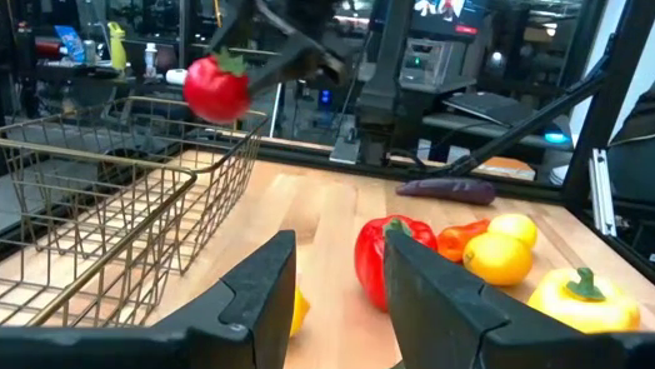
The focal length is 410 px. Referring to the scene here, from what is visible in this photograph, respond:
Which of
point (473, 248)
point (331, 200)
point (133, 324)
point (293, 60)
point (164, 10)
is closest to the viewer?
point (133, 324)

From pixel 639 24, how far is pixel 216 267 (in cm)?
74.1

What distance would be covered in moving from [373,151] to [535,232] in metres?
0.32

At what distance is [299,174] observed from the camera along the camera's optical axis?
74.2 centimetres

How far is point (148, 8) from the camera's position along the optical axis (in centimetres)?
305.3

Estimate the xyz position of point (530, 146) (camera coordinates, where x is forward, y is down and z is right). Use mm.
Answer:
(1036, -95, 507)

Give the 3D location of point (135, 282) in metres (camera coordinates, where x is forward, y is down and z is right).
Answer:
(0.374, 0.092, -0.182)

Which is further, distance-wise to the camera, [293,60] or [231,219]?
[231,219]

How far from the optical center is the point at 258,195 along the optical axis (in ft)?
2.00

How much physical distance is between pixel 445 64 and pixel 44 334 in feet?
5.14

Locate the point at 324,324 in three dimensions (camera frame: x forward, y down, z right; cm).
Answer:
(35.5, 12.2, -0.3)

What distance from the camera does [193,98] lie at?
1.256 ft

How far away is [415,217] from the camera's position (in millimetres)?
634

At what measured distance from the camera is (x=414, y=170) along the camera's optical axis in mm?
808

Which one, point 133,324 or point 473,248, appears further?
point 473,248

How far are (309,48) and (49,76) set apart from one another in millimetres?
2071

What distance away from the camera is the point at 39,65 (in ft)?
6.25

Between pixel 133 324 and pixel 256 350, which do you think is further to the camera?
pixel 133 324

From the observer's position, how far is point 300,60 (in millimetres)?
403

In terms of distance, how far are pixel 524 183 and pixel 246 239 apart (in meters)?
0.62

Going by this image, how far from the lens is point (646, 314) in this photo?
1.547 feet

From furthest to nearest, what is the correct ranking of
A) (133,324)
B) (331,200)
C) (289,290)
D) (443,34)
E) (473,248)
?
(443,34)
(331,200)
(473,248)
(133,324)
(289,290)

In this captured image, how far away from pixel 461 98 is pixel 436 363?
148.8cm
